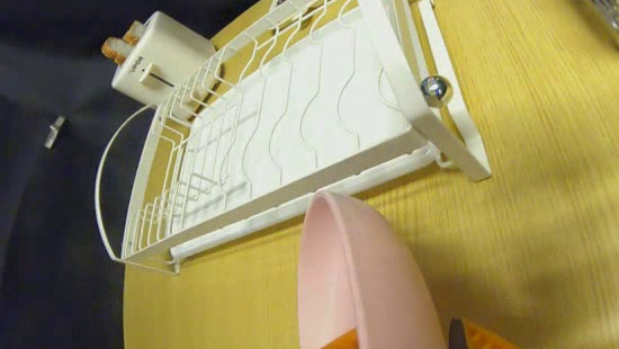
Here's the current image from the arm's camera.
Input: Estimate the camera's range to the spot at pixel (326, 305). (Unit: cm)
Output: It's 22.1 centimetres away.
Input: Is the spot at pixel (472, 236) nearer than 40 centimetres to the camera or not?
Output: yes
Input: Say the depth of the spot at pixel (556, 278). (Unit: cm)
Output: The camera is 14.9 centimetres from the spot at pixel (556, 278).
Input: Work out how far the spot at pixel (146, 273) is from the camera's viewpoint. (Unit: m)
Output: Looks like 0.533 metres.
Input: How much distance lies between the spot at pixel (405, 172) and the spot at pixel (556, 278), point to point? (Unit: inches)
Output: 4.9 inches or so.
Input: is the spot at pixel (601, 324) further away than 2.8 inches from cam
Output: yes
